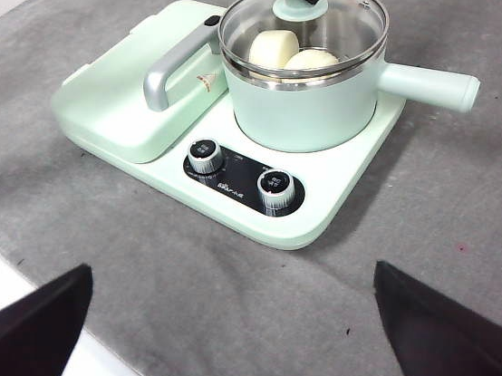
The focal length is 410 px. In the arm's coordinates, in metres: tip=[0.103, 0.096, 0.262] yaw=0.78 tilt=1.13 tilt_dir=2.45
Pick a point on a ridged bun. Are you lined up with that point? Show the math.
Ridged bun: pixel (311, 59)
Where the gripper would land, going straight down: below the image
Error right in the image ≈ 0.051 m
Error up in the image ≈ 0.289 m
Image right, in the arm's axes = (cos(yaw), sin(yaw)) = (cos(0.78), sin(0.78)) = (0.711, 0.703)
Image up, in the arm's axes = (-sin(yaw), cos(yaw)) = (-0.703, 0.711)
Move = error right × image right + error up × image up = 0.051 × (0.711, 0.703) + 0.289 × (-0.703, 0.711) = (-0.167, 0.241) m
Goal = tip + move = (0.103, 0.096) + (-0.167, 0.241) = (-0.064, 0.337) m
Length of the move = √((-0.167)² + 0.241²) = 0.293 m
Lined up (within 0.02 m)? 0.293 ≥ 0.02, so no
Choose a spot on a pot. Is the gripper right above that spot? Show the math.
Pot: pixel (316, 107)
Where the gripper would land, going straight down: below the image
Error right in the image ≈ 0.048 m
Error up in the image ≈ 0.229 m
Image right, in the arm's axes = (cos(yaw), sin(yaw)) = (cos(0.78), sin(0.78)) = (0.711, 0.703)
Image up, in the arm's axes = (-sin(yaw), cos(yaw)) = (-0.703, 0.711)
Move = error right × image right + error up × image up = 0.048 × (0.711, 0.703) + 0.229 × (-0.703, 0.711) = (-0.127, 0.197) m
Goal = tip + move = (0.103, 0.096) + (-0.127, 0.197) = (-0.024, 0.293) m
Length of the move = √((-0.127)² + 0.197²) = 0.234 m
Lined up (within 0.02 m)? 0.234 ≥ 0.02, so no
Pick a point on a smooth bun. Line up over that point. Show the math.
Smooth bun: pixel (274, 48)
Where the gripper would land, going straight down: below the image
Error right in the image ≈ 0.018 m
Error up in the image ≈ 0.306 m
Image right, in the arm's axes = (cos(yaw), sin(yaw)) = (cos(0.78), sin(0.78)) = (0.711, 0.703)
Image up, in the arm's axes = (-sin(yaw), cos(yaw)) = (-0.703, 0.711)
Move = error right × image right + error up × image up = 0.018 × (0.711, 0.703) + 0.306 × (-0.703, 0.711) = (-0.202, 0.230) m
Goal = tip + move = (0.103, 0.096) + (-0.202, 0.230) = (-0.099, 0.326) m
Length of the move = √((-0.202)² + 0.230²) = 0.306 m
Lined up before moving (within 0.02 m)? 0.306 ≥ 0.02, so no
